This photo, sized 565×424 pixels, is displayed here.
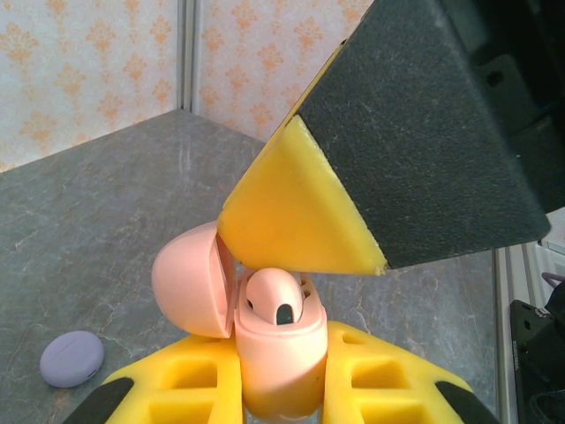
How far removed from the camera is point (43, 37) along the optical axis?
1.685 feet

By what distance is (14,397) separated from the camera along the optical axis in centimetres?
28.6

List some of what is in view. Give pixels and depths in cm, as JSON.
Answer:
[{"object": "pink earbud", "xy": [275, 299], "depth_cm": 7.0}, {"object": "open pink charging case", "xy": [282, 344], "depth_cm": 6.7}]

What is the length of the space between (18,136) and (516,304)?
2.545 ft

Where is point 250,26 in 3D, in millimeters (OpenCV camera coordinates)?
(-56, -374, 695)

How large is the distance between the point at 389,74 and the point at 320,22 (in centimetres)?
66.0

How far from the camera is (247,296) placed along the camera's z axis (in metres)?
0.076

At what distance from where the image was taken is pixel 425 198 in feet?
0.212

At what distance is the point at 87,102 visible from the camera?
0.621 metres

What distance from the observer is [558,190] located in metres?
0.071

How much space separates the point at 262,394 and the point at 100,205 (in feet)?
1.620

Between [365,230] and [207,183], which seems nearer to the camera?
[365,230]

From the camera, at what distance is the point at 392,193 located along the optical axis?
0.212 feet

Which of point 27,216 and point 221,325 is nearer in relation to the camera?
point 221,325

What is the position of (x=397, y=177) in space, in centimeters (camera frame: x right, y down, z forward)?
(2.2, -0.7, 6.4)

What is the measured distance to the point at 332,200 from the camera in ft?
0.215

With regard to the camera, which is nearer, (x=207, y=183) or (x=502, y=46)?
(x=502, y=46)

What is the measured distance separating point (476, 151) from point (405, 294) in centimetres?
43.9
